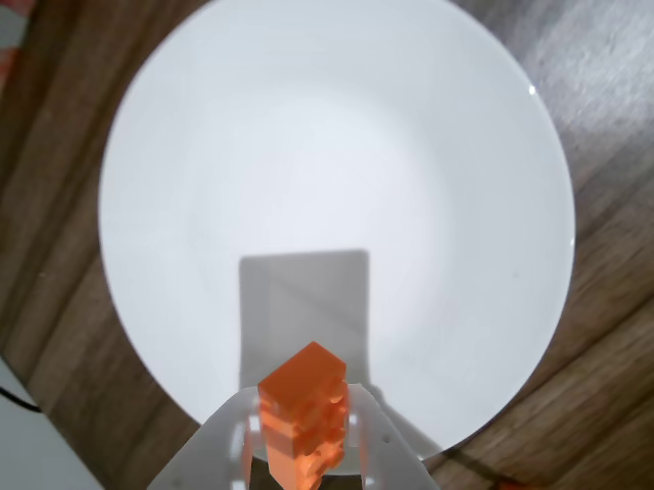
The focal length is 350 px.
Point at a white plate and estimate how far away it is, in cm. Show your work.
Position in the image: (369, 138)
Edges: (100, 228), (573, 228)
Span in the image = 573 - 100 = 473 px
Actual span ≈ 19.8 cm
Distance from the camera = focal length × actual span / span in the image = 350 × 19.8 / 473 = 14.7 cm
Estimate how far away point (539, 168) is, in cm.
10.6
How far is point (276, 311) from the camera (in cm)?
16.2
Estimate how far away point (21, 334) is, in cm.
24.4
